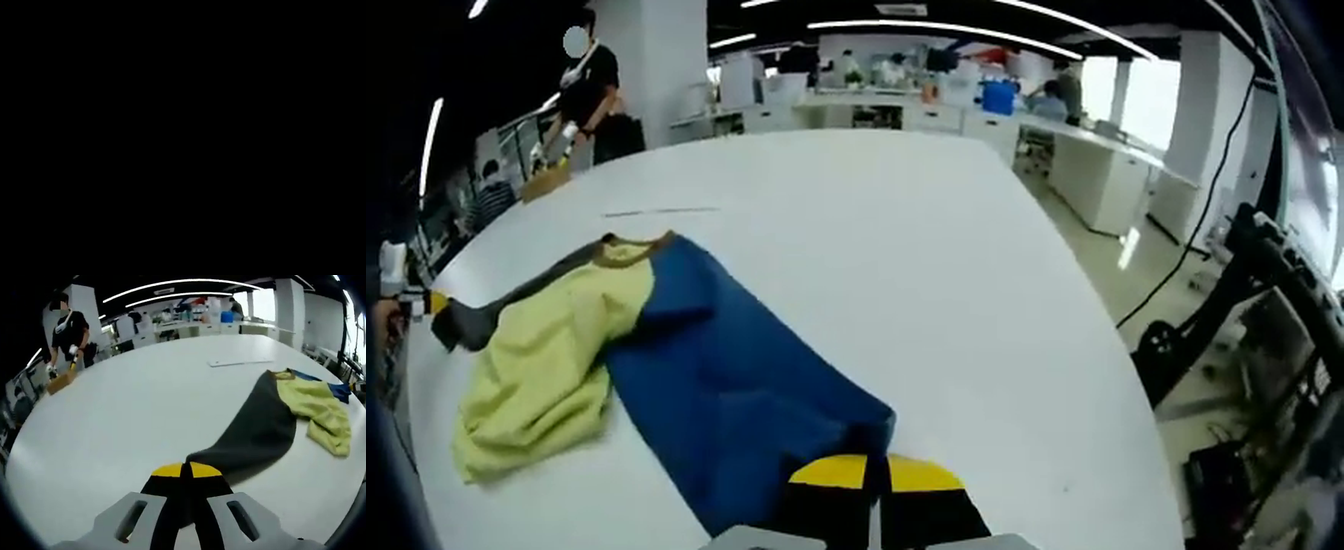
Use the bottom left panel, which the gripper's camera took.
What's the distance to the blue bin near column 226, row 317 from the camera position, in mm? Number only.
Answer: 1866
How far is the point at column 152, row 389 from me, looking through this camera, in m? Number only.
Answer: 0.354
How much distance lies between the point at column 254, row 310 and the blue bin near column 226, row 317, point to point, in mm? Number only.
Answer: 3360
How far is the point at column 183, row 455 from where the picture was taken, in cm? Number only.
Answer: 19.1
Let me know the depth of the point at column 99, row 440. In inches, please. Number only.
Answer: 9.2
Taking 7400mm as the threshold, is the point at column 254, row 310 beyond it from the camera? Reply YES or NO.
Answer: NO
